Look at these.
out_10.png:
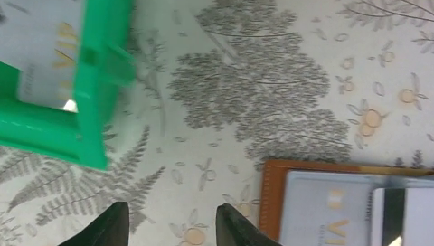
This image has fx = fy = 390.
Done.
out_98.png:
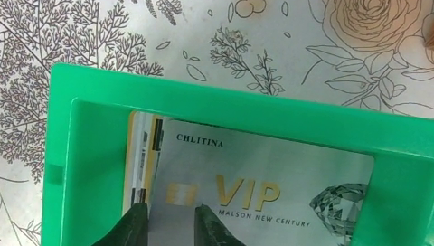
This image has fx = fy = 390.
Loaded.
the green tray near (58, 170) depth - 11.9 cm
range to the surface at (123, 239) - 9.9 cm
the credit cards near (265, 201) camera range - 15.0 cm
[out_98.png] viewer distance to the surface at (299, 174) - 15.0 cm
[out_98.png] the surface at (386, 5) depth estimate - 17.3 cm
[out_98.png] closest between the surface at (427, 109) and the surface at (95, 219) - the surface at (95, 219)
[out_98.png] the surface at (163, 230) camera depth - 14.8 cm
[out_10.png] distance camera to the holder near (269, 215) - 23.8 cm
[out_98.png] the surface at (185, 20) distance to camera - 18.7 cm
